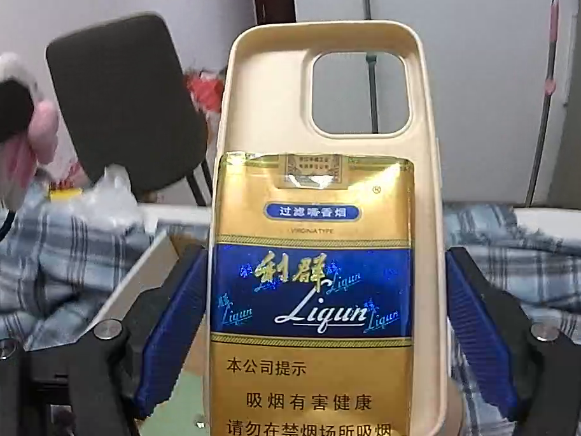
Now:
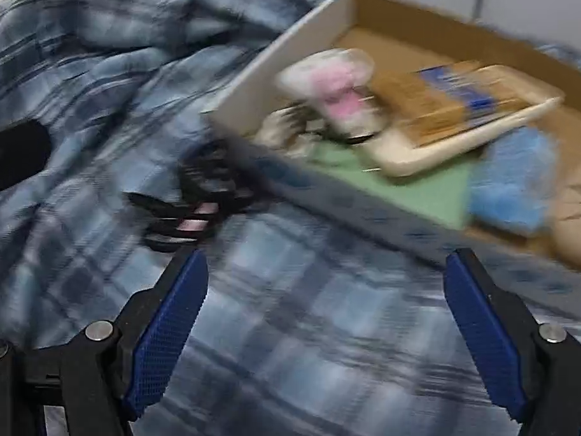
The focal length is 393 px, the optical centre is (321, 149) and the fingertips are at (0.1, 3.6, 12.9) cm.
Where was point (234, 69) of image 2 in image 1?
[85, 325]
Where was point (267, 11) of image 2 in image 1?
[100, 271]
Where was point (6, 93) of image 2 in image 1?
out of view
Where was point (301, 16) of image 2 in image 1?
[126, 273]
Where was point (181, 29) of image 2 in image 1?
[38, 296]
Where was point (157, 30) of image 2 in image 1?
[20, 299]
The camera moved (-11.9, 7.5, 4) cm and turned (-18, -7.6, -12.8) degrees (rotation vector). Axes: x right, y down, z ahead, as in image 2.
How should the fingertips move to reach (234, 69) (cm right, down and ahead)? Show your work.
Same point in image 1: (85, 325)
Lens distortion: too large to triangulate
Estimated depth ≈ 29.2 cm
Right of the camera ≈ -6.7 cm
Down from the camera ≈ -6.2 cm
From the fingertips = (right, down, depth) − fingertips = (-6.7, -6.2, 29.2) − (0.1, 3.6, 12.9) = (-6.8, -9.8, 16.3) cm
Between the fingers? no
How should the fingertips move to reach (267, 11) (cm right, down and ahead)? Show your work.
Same point in image 1: (100, 271)
Lens distortion: too large to triangulate
Estimated depth ≈ 29.2 cm
Right of the camera ≈ -4.2 cm
Down from the camera ≈ -10.8 cm
From the fingertips = (right, down, depth) − fingertips = (-4.2, -10.8, 29.2) − (0.1, 3.6, 12.9) = (-4.3, -14.4, 16.3) cm
Between the fingers? no
